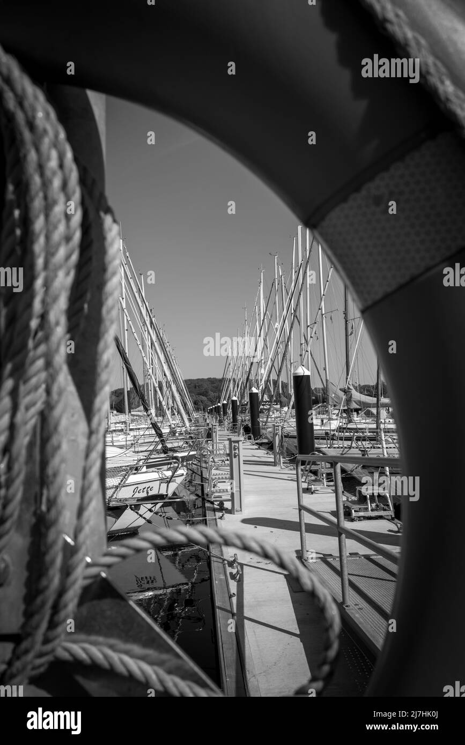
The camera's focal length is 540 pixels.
The metal railing at (339, 513) lies at roughly 3.83 m from the camera.
The distance separating the metal railing at (339, 513) and the railing post at (340, 536) is roughly 0.18 m.
The railing post at (340, 536) and the spot at pixel (344, 37) differ in depth, and the closer of them is the spot at pixel (344, 37).
The direct distance between the spot at pixel (199, 55) and the spot at pixel (223, 16) works out to 0.12 m.
In this image, the depth of the spot at pixel (199, 55) is roughly 1.59 m.
The spot at pixel (223, 16) is at a depth of 1.56 m.
